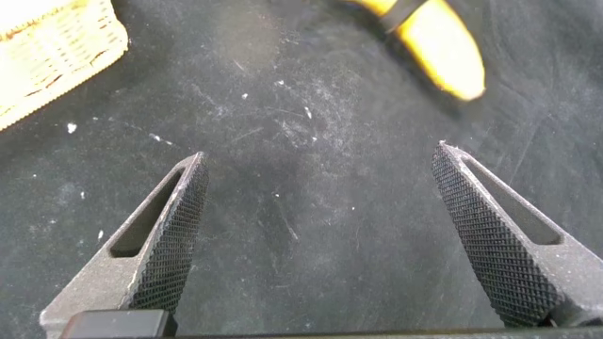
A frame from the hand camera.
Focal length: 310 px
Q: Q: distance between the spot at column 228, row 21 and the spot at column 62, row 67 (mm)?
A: 140 millimeters
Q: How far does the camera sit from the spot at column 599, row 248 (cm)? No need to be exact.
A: 30 centimeters
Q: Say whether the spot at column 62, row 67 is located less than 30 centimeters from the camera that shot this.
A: Yes
